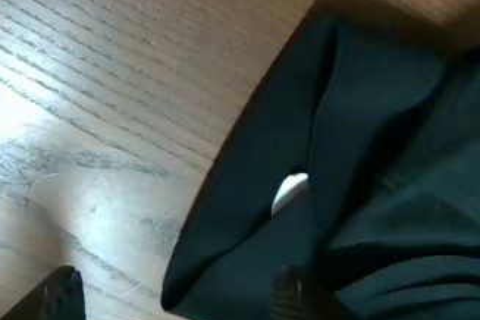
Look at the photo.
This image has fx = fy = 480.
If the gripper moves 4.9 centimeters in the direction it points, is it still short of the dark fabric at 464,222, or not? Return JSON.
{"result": true}
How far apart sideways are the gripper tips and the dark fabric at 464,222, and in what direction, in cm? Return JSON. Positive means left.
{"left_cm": -14.4}
